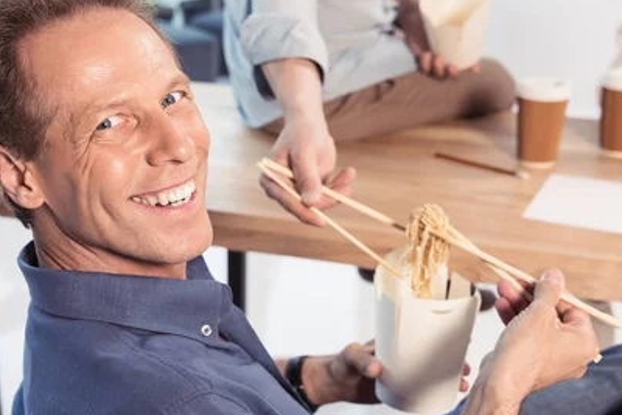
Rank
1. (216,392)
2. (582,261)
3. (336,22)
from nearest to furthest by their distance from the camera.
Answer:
(216,392), (582,261), (336,22)

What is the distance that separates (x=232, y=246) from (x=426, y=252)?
1.33 feet

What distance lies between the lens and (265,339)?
2.88m

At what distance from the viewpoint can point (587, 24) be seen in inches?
185

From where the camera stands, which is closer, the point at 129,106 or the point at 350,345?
the point at 129,106

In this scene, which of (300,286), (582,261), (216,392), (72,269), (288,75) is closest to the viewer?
(216,392)

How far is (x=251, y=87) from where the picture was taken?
188 cm

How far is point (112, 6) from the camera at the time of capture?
1098 mm

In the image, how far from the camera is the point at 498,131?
196 cm

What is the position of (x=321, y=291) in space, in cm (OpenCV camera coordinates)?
(3, 28, 321)

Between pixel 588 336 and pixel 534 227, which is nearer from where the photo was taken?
pixel 588 336

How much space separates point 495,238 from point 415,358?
0.25 meters

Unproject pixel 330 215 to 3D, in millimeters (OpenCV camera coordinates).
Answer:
(31, 12, 1544)

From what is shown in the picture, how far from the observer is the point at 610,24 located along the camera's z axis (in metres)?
4.67

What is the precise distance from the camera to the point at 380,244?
148 centimetres

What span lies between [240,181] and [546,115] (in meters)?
0.54

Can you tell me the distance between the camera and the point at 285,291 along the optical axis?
3.21 meters

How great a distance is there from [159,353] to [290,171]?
529 millimetres

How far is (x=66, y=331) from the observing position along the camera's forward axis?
1004mm

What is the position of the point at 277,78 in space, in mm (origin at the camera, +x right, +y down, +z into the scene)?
(-60, -229, 1739)

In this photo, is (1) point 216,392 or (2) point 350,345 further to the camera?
(2) point 350,345

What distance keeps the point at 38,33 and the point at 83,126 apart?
11 centimetres
